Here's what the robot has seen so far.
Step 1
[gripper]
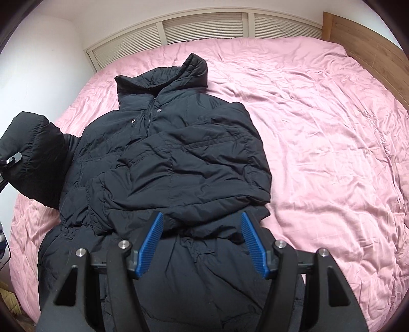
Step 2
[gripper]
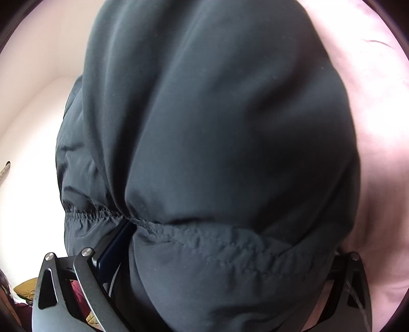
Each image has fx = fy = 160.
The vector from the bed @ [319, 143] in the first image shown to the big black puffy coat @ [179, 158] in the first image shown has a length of 13.4 in.
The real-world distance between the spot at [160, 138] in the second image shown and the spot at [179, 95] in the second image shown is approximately 0.9 in.
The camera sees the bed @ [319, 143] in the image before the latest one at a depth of 12.2 in.
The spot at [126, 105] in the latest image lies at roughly 3.0 in from the camera.
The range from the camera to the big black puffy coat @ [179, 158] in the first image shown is 9.8 in.
